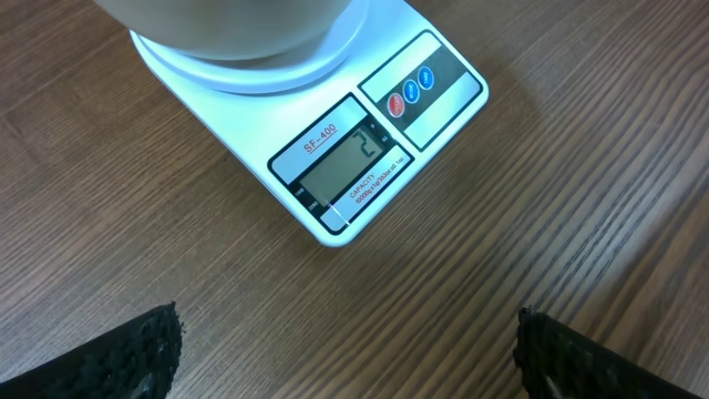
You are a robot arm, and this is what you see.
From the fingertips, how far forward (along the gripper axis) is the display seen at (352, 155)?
126 millimetres.
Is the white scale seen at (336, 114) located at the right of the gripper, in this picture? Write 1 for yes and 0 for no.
0
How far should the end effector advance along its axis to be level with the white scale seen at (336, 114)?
139 millimetres.
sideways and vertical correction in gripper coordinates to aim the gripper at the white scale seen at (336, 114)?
Left: 10 millimetres and up: 25 millimetres.
